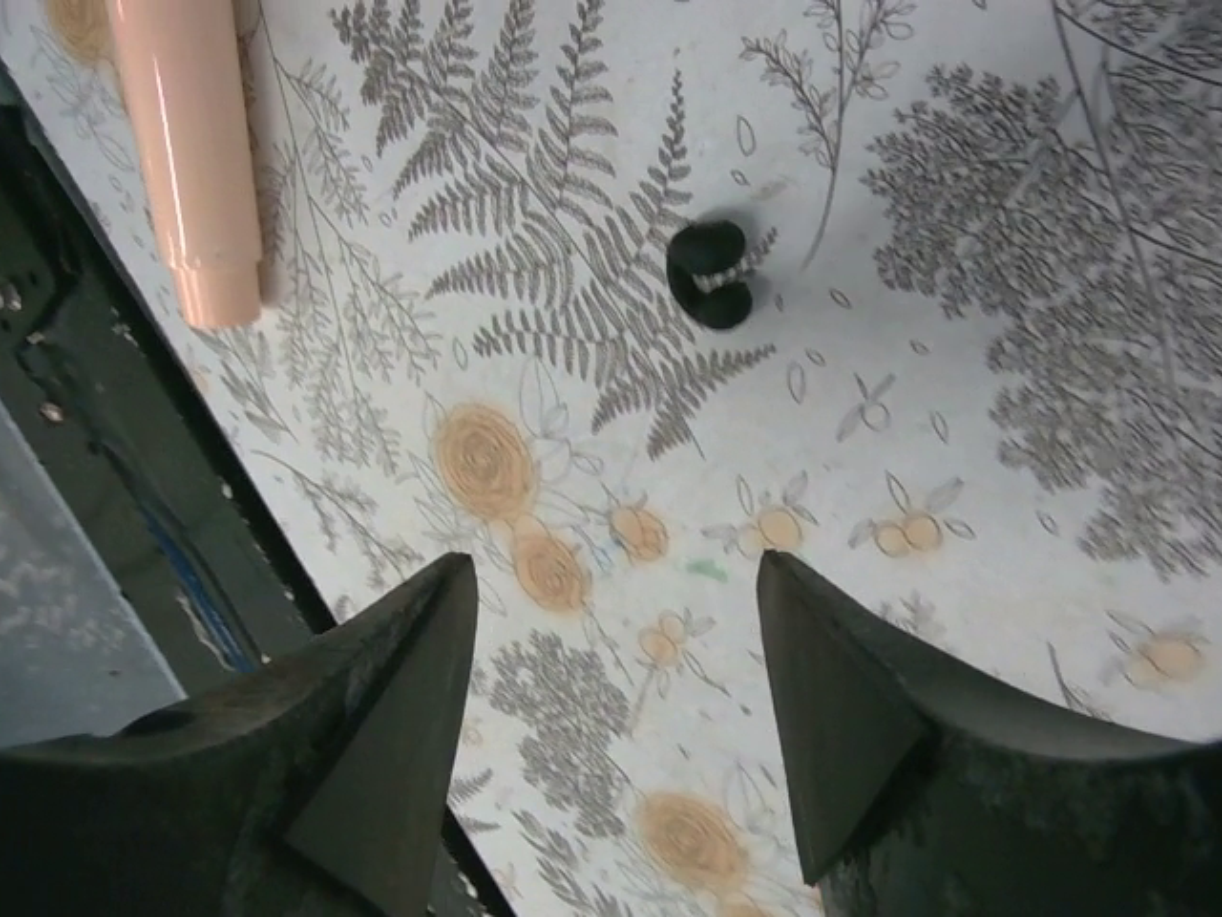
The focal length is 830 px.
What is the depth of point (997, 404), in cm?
18.6
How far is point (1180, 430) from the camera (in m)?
0.171
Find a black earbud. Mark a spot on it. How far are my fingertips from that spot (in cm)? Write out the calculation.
Where the fingertips would meet: pixel (616, 570), depth ≈ 14.9 cm
Black earbud: pixel (705, 249), depth ≈ 19.4 cm
Ahead = object depth - fingertip depth = 19.4 - 14.9 = 4.5 cm
Right of the fingertips ≈ 2.1 cm
Down from the fingertips ≈ -7.0 cm
Distance = sqrt(ahead^2 + right^2 + down^2) = sqrt(4.5^2 + 2.1^2 + (-7.0)^2) = 8.6 cm
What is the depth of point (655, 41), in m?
0.194
